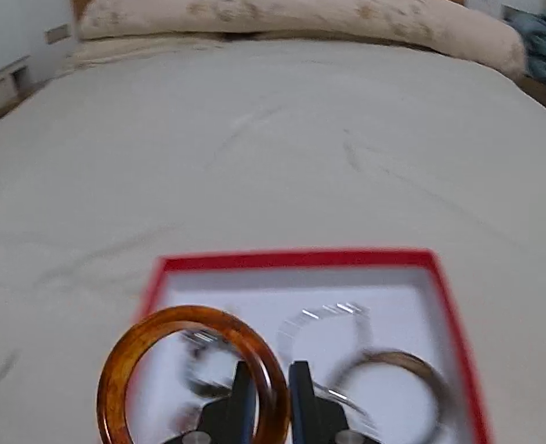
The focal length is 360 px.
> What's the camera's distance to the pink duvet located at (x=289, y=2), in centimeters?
about 100.8cm
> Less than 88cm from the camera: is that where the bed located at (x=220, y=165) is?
yes
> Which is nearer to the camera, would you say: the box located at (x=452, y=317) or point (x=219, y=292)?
the box located at (x=452, y=317)
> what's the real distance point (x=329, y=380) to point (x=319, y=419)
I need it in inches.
about 5.5in
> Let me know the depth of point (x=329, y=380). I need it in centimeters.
about 20.9cm
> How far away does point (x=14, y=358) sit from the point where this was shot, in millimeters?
about 230mm
